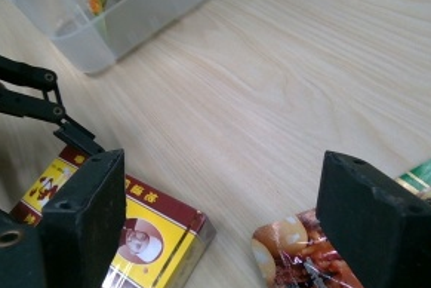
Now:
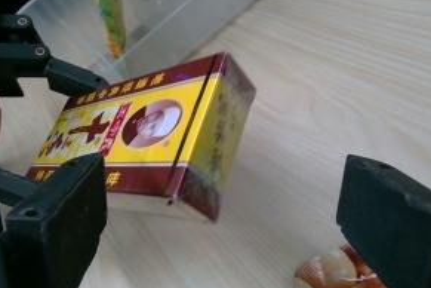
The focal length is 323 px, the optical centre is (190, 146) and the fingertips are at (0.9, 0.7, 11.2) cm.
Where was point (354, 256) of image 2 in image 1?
[308, 223]
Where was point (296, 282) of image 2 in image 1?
[253, 243]
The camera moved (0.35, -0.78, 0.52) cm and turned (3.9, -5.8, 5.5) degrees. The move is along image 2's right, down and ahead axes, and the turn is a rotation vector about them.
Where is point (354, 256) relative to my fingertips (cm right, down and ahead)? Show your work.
Same point in image 1: (308, 223)
Lens distortion: small
Without the rotation = (308, 223) rotated by (-3.9, 5.8, -5.5) degrees = (358, 237)
Shift in y = 237 − 256 = -19 px
Pixels from centre = 237 − 146 = 91 px
Depth = (focal length × move down − pixels from centre × move ahead) ÷ shift = (323 × (-0.78) − 91 × 0.52) ÷ (-19) = (-251.94 − 47.32) ÷ (-19) = -299.26 ÷ (-19) = 15.8 cm
Right of the camera = (x − centre x) × depth ÷ focal length = (354 − 190) × 15.8 ÷ 323 = 8.0 cm
Down from the camera = (y − centre y) × depth ÷ focal length = (256 − 146) × 15.8 ÷ 323 = 5.4 cm
From the fingertips = (right, down, depth) − fingertips = (8.0, 5.4, 15.8) − (0.9, 0.7, 11.2) = (7.1, 4.7, 4.6) cm
Would the fingertips close on that exact spot? no
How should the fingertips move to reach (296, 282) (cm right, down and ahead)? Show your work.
Same point in image 1: (253, 243)
Lens distortion: small
Without the rotation = (253, 243) rotated by (-3.9, 5.8, -5.5) degrees = (300, 262)
Shift in y = 262 − 282 = -20 px
Pixels from centre = 262 − 146 = 116 px
Depth = (focal length × move down − pixels from centre × move ahead) ÷ shift = (323 × (-0.78) − 116 × 0.52) ÷ (-20) = (-251.94 − 60.32) ÷ (-20) = -312.26 ÷ (-20) = 15.6 cm
Right of the camera = (x − centre x) × depth ÷ focal length = (296 − 190) × 15.6 ÷ 323 = 5.1 cm
Down from the camera = (y − centre y) × depth ÷ focal length = (282 − 146) × 15.6 ÷ 323 = 6.6 cm
From the fingertips = (right, down, depth) − fingertips = (5.1, 6.6, 15.6) − (0.9, 0.7, 11.2) = (4.2, 5.9, 4.4) cm
Would the fingertips close on that exact spot? no
